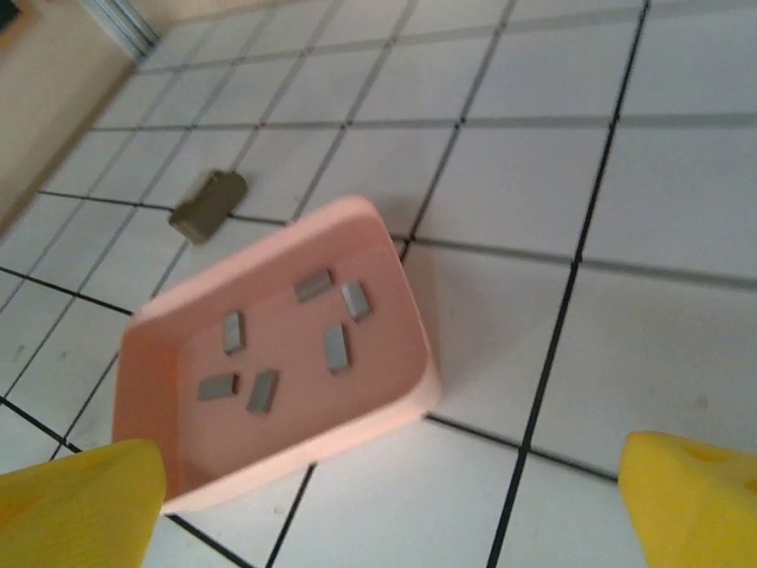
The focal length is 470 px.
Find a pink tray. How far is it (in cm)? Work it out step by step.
Pixel: (221, 450)
Opposite edges: (114, 424), (411, 295)
Size in pixels = √((411 − 114)² + (424 − 295)²) = 324 px
Real size ≈ 18.1 cm
Depth = focal length × real size / size in pixels = 470 × 18.1 / 324 = 26.3 cm
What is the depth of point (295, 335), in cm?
29.0
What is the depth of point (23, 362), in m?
0.40
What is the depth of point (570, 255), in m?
0.25
